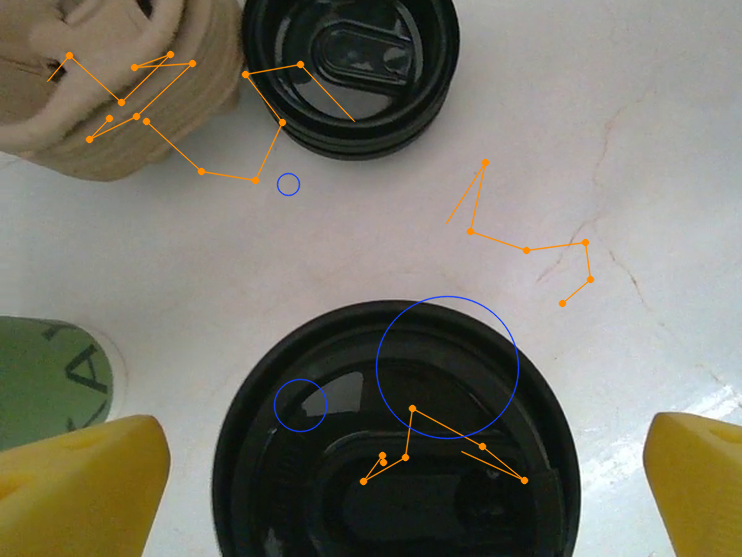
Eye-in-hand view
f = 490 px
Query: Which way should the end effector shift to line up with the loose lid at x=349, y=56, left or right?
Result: Left.
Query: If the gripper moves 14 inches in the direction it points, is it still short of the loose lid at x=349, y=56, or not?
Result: No.
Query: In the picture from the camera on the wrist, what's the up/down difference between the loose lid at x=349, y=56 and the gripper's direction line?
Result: Up: 2.4 inches.
